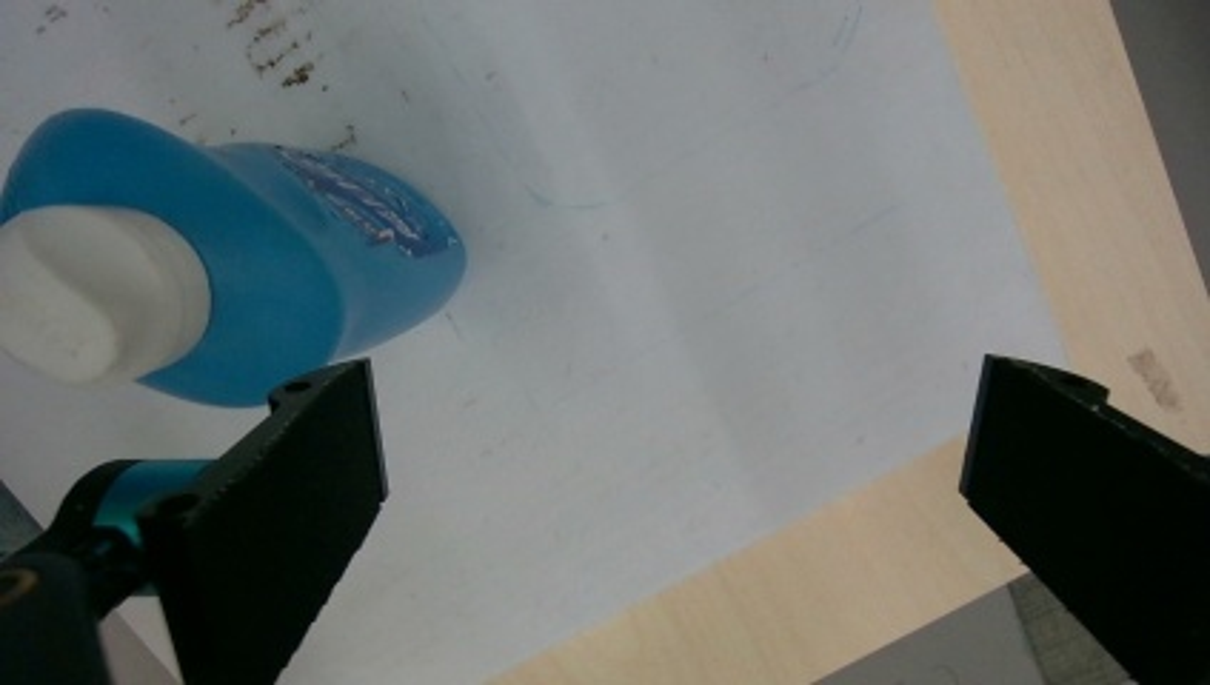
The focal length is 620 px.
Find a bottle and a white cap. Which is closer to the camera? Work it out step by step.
Bottle: at (212, 266), depth ≈ 12.4 cm
White cap: at (104, 272), depth ≈ 10.1 cm
Comparison: 10.1 < 12.4
Answer: white cap
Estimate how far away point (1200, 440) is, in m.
0.350
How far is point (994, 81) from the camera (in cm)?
31.0
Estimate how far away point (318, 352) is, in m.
0.143
